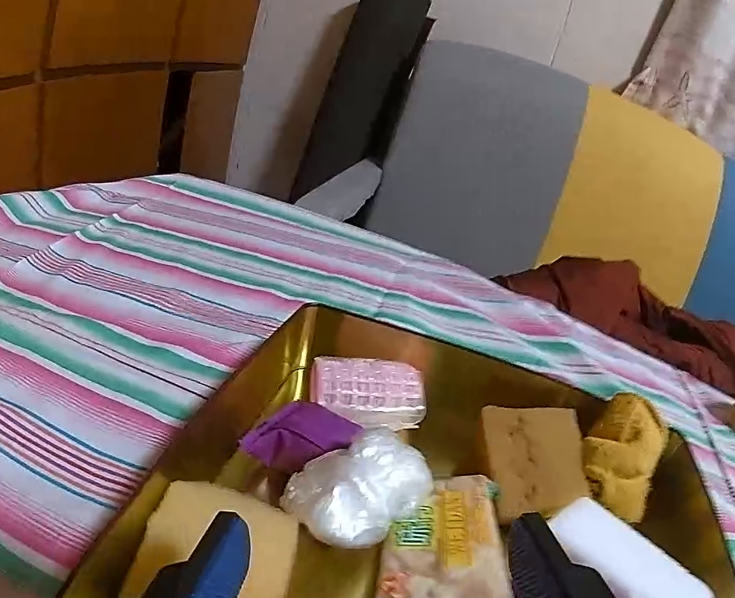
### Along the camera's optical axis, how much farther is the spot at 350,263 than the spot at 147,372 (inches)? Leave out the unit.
8.3

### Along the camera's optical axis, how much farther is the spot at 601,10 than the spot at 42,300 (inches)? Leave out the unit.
26.3

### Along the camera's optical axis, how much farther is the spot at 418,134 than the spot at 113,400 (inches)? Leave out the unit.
29.1

